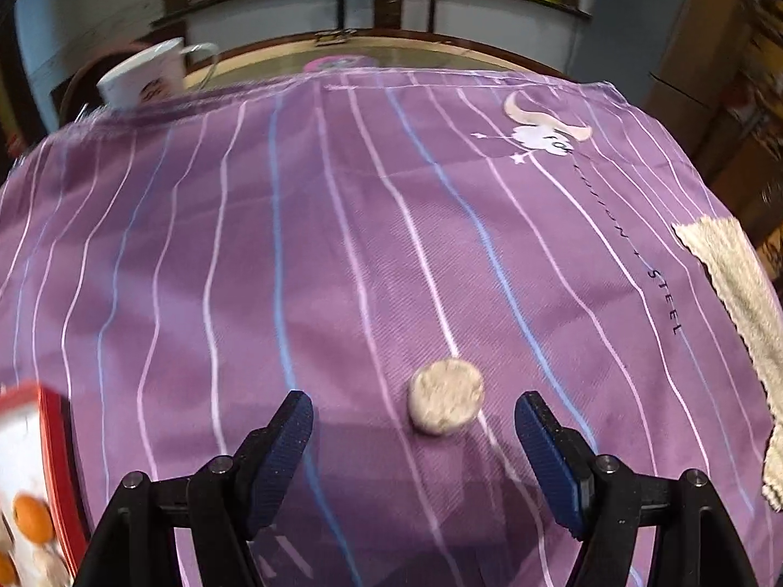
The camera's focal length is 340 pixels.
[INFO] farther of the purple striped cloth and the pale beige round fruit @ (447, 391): The purple striped cloth
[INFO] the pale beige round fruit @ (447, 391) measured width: 3.2 cm
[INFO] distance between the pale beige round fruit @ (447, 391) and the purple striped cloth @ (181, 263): 18.0 cm
